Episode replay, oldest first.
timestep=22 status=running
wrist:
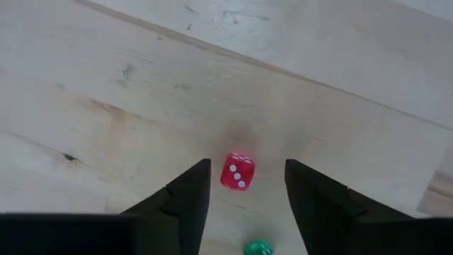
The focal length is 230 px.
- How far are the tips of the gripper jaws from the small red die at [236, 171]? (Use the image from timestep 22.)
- 0.009 m
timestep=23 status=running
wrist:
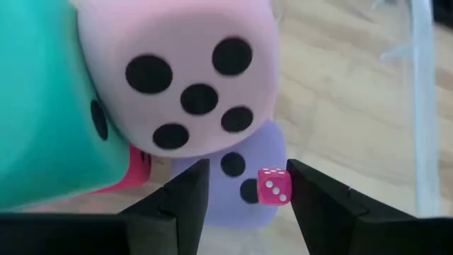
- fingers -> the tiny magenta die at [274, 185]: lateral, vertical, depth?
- 0.009 m right, 0.001 m down and 0.014 m back
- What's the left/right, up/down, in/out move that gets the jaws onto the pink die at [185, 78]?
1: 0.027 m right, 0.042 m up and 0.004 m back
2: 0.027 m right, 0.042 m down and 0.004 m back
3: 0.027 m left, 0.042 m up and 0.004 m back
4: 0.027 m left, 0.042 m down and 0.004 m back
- 3: 0.027 m left, 0.042 m up and 0.004 m back
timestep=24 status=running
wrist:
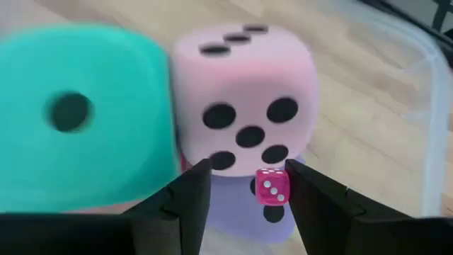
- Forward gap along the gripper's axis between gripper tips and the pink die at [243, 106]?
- 0.014 m
